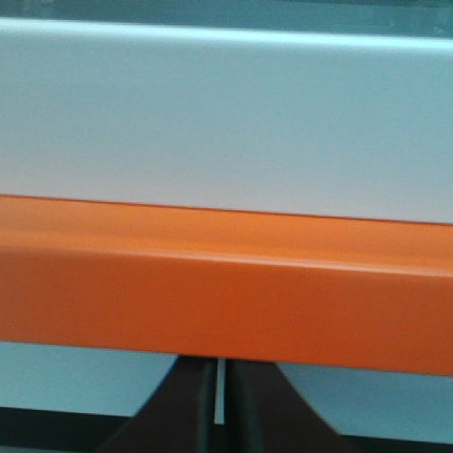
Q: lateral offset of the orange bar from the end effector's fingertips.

3 cm to the right

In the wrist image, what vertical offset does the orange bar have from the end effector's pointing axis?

3 cm up

